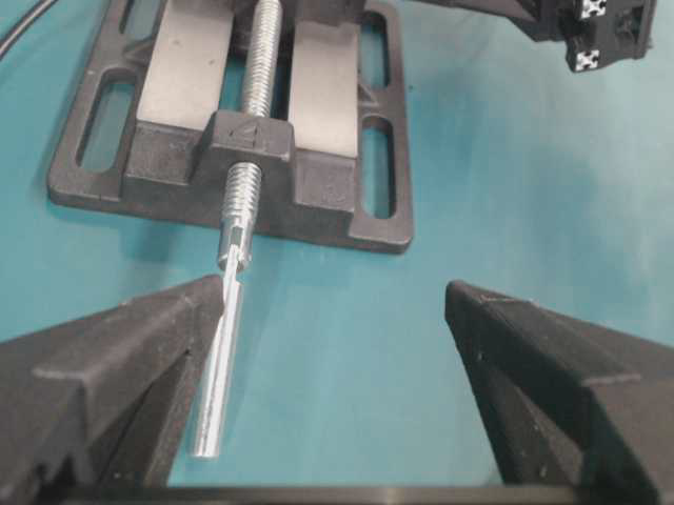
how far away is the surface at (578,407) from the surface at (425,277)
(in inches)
8.2 inches
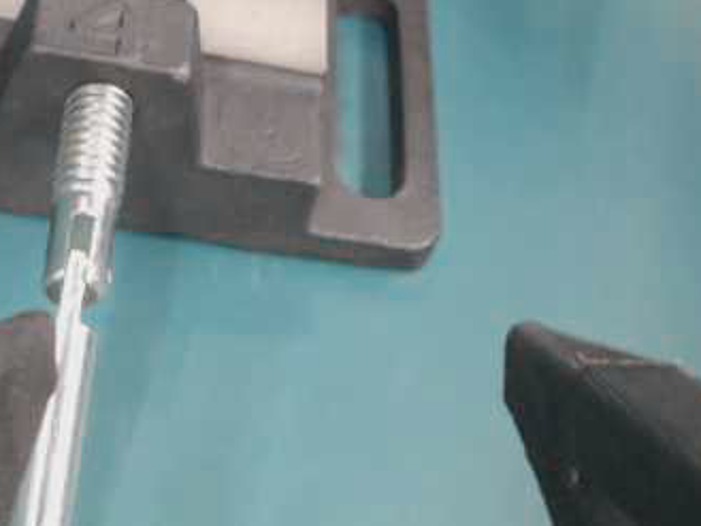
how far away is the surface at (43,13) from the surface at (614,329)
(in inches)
5.9 inches
